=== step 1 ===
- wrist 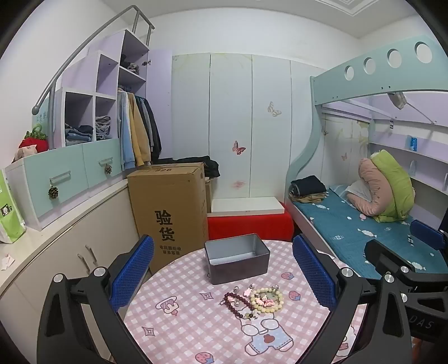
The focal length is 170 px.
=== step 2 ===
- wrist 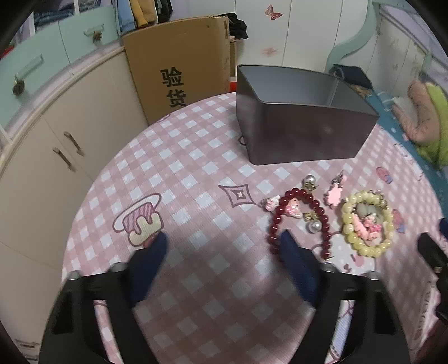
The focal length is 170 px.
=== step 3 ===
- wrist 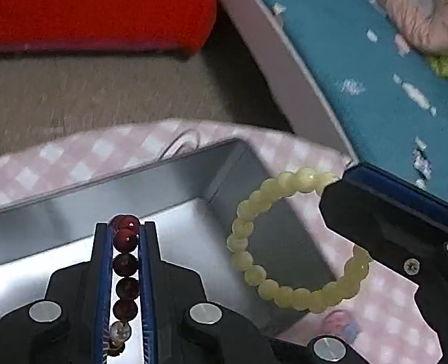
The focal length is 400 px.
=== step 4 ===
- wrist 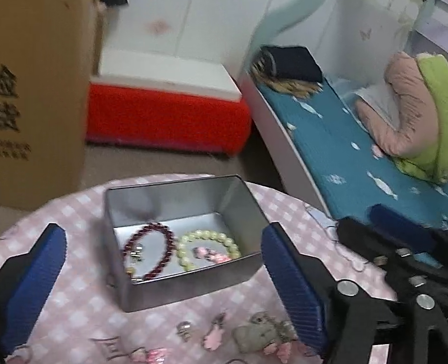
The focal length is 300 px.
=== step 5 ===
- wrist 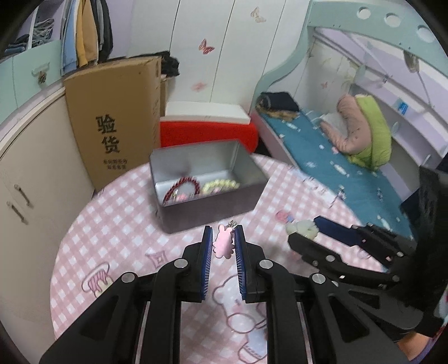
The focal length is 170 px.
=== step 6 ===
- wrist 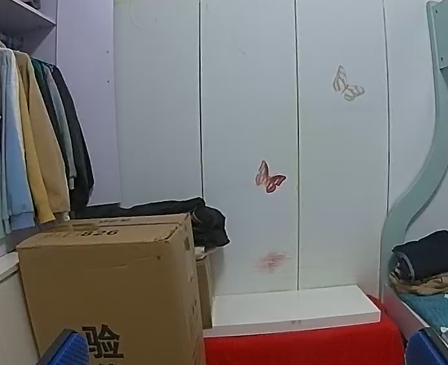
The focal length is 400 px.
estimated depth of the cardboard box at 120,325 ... 97.2cm.
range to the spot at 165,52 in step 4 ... 143.1cm.
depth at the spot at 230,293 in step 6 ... 173.1cm.
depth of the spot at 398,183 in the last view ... 166.3cm.
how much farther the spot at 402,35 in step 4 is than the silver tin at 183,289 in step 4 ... 140.6cm.
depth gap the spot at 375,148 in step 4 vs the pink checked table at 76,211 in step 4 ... 108.4cm.
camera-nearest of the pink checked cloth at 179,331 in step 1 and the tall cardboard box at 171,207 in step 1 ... The pink checked cloth.
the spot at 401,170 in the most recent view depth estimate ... 165.8cm.
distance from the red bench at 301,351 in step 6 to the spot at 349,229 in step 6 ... 59.8cm.
